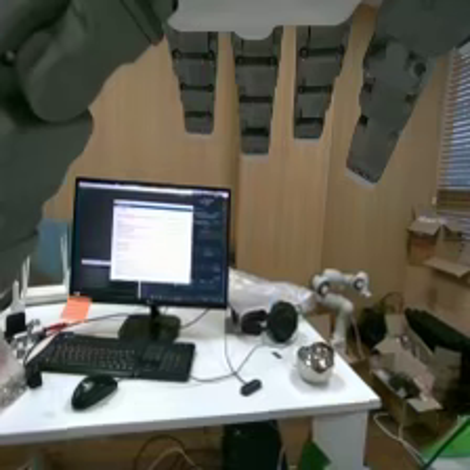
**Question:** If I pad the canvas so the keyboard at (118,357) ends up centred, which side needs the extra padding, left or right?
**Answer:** left

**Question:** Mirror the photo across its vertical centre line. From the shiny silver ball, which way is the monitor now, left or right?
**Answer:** right

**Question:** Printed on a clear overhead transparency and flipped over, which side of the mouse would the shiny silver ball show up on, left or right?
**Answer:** left

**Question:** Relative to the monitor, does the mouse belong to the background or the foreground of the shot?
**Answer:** the foreground

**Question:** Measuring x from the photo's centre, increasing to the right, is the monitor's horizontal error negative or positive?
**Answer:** negative

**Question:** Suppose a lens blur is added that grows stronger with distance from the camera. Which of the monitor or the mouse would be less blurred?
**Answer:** the mouse

